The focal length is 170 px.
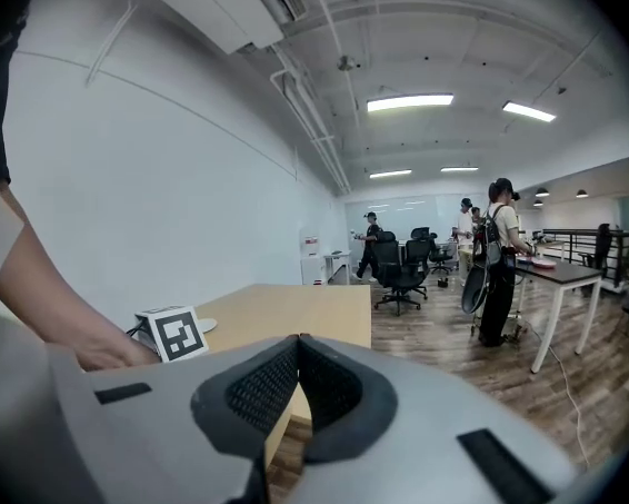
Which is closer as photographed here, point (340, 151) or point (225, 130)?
point (225, 130)

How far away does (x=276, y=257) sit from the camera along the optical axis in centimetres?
179.3

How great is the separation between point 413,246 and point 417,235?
175mm

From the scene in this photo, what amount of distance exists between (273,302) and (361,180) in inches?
211.01

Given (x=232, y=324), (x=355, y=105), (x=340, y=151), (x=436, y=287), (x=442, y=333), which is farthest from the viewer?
(x=340, y=151)

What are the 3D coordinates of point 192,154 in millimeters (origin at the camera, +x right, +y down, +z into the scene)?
(-772, -632, 826)

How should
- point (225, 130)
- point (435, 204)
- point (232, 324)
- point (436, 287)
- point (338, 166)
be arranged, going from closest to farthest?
point (232, 324)
point (225, 130)
point (436, 287)
point (338, 166)
point (435, 204)

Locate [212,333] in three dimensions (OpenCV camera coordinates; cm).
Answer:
(-41.1, 33.6, 57.8)

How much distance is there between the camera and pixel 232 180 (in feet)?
3.925

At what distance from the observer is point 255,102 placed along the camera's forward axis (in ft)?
4.642

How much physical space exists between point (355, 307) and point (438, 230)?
5.637 m

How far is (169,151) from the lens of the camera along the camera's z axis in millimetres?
671

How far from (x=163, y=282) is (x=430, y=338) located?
2219 millimetres

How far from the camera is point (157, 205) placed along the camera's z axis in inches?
25.20

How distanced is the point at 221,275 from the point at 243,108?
1.596 meters

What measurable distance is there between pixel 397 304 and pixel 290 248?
178.8cm

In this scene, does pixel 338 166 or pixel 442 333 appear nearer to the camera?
pixel 442 333

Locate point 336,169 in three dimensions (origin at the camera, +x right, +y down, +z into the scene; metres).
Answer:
(0.519, -1.904, 3.649)

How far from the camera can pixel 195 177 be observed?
86.0cm

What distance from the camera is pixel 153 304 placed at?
60.0 centimetres

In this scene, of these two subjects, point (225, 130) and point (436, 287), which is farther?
point (436, 287)

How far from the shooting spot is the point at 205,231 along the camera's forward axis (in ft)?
3.112

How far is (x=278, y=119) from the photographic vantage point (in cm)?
193.5
